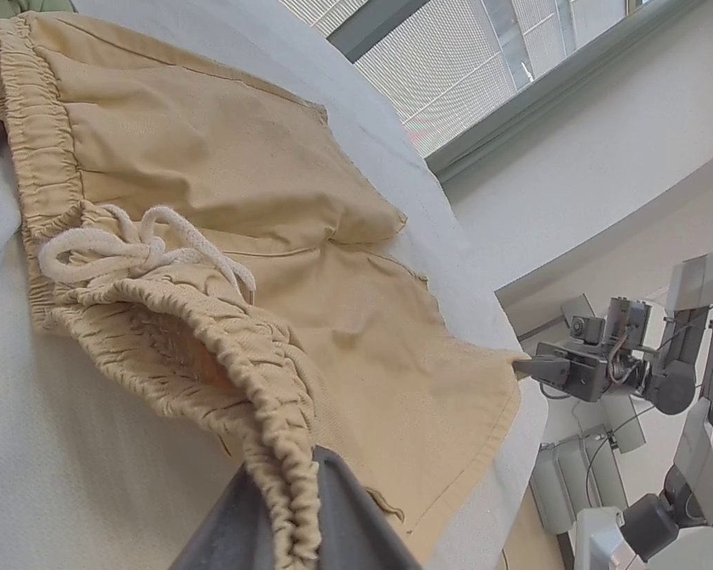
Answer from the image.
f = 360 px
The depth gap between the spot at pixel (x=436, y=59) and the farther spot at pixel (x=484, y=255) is 0.54 meters.
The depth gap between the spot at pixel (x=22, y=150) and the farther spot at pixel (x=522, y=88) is 1.73 meters.
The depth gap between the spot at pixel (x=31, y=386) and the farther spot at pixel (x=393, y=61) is 1.37 meters.
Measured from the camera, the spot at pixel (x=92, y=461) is 0.11 meters away.
